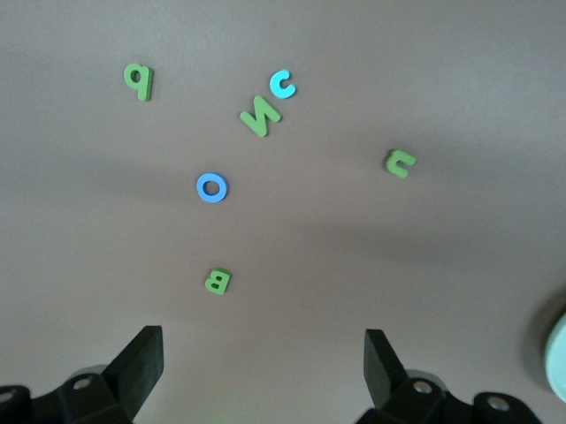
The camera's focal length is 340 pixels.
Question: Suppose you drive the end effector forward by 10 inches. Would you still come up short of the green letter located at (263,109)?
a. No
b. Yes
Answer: a

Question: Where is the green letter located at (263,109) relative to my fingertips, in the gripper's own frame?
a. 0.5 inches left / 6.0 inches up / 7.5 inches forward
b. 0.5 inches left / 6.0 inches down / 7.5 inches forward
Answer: a

